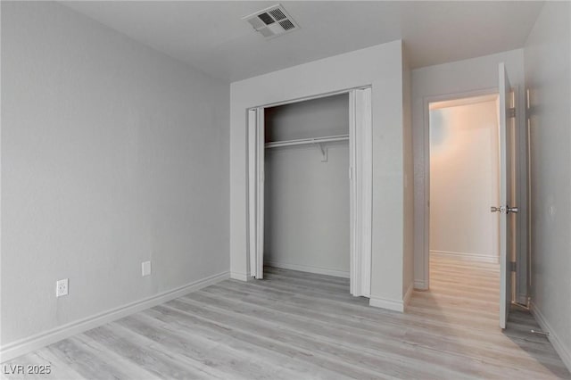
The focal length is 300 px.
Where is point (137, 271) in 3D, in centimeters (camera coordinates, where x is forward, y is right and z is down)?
(271, -135, 74)

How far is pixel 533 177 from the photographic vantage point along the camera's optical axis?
2.58 m

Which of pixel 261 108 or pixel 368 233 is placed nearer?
pixel 368 233

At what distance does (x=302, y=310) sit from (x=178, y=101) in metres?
2.43

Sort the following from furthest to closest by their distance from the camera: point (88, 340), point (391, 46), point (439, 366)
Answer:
1. point (391, 46)
2. point (88, 340)
3. point (439, 366)

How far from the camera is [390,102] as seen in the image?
2.75 m

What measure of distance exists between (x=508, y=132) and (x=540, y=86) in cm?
43

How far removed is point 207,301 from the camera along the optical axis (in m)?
2.93

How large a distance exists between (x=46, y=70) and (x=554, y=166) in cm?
362

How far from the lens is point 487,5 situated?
223cm

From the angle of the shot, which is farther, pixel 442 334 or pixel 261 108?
pixel 261 108

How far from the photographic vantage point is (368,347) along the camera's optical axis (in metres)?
2.04

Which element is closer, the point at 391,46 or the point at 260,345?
the point at 260,345

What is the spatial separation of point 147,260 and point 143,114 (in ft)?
4.46

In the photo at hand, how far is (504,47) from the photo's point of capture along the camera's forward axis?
2.88 m

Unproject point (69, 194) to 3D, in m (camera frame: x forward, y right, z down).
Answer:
(2.22, -1.61, 0.04)

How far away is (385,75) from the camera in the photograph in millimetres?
2775

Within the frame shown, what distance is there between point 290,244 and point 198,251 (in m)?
1.35

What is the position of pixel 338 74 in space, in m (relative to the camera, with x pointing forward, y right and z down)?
(3.03, 0.54, -1.18)

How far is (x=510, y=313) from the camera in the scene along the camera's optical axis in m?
2.65

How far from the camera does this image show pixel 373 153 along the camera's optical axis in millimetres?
2842

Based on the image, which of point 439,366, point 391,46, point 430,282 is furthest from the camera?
point 430,282

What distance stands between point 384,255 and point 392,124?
4.01ft
